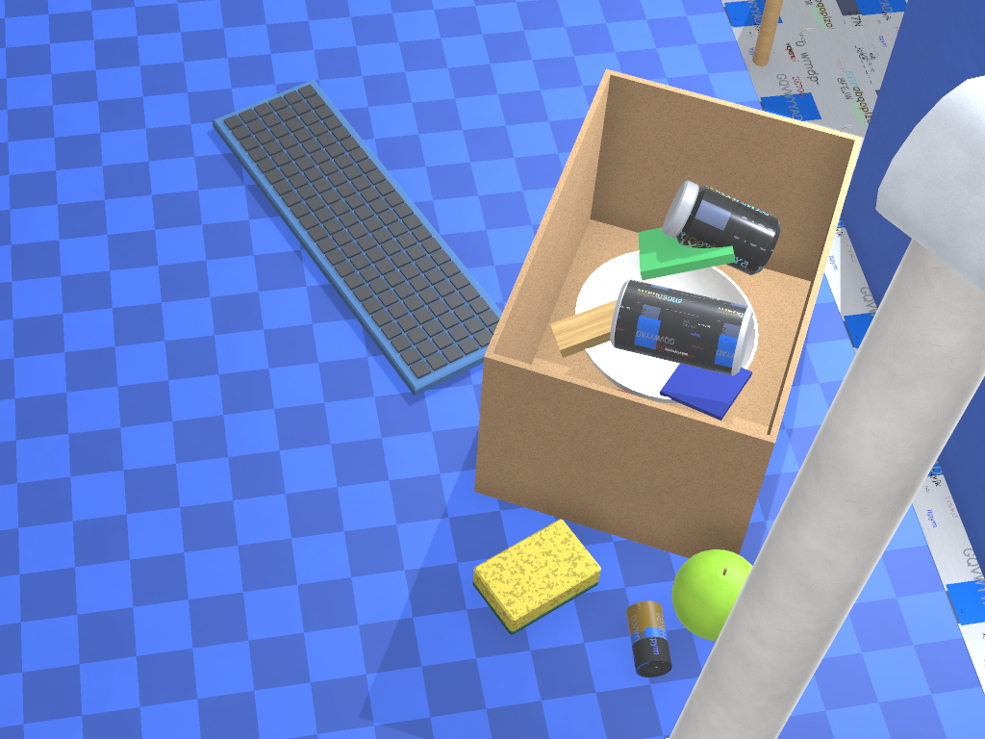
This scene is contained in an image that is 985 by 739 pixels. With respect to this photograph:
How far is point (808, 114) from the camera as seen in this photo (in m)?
2.918

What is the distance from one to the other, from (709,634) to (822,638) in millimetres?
429

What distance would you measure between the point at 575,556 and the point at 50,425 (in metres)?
0.534

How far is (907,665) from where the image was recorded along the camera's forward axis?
158.3cm

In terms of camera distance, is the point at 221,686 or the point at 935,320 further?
the point at 221,686

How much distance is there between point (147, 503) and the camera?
64.82 inches

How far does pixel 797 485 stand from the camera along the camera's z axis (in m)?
1.060

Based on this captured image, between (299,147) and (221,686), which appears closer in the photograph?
(221,686)

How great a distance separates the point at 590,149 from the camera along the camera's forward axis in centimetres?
172.2

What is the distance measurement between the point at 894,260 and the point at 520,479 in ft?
3.765

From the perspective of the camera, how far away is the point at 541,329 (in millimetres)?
1755

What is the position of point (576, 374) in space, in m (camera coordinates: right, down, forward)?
(0.086, 0.005, 1.757)

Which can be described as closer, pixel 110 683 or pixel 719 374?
pixel 110 683

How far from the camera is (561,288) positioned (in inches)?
71.46

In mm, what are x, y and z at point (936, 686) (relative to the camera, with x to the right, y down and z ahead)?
(405, 289, 1572)

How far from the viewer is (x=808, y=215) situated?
176.9 centimetres

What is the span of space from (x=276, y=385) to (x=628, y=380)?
13.92 inches
